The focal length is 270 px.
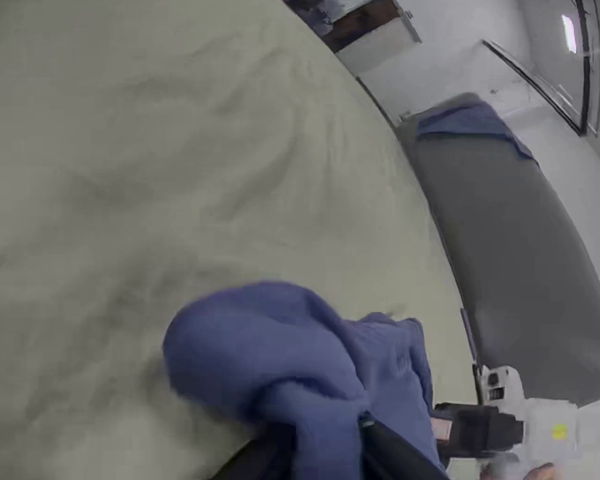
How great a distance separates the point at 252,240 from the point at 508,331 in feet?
2.77

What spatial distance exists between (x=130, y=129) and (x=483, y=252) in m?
0.98

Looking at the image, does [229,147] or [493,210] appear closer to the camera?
[229,147]

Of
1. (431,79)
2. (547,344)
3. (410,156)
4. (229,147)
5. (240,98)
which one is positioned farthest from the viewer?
(431,79)

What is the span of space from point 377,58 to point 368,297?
25.232 feet

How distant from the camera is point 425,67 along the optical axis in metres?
5.89

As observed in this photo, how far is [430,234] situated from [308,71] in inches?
21.37

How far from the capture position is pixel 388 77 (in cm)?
631.1

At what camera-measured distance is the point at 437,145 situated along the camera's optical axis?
107.5 cm

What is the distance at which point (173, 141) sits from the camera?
0.15 m

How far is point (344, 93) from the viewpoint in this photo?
620 millimetres

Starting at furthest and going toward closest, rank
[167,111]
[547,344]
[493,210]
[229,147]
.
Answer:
1. [493,210]
2. [547,344]
3. [229,147]
4. [167,111]

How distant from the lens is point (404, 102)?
6970 mm

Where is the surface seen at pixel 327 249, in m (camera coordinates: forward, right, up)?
(0.226, 0.023, -0.008)

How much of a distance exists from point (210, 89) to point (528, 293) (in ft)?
3.04

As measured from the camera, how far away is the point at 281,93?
295 millimetres

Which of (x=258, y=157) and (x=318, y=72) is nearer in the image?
(x=258, y=157)

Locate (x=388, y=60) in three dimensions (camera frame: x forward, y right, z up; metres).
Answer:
(5.874, 2.142, 4.891)

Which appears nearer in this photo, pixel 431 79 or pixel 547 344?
pixel 547 344

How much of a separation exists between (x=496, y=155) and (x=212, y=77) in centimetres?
110.3

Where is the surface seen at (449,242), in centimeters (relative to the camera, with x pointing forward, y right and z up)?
(88.6, 55.3, 0.8)

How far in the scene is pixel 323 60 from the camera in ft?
2.19

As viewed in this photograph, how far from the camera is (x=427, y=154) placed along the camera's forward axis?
110.3 centimetres
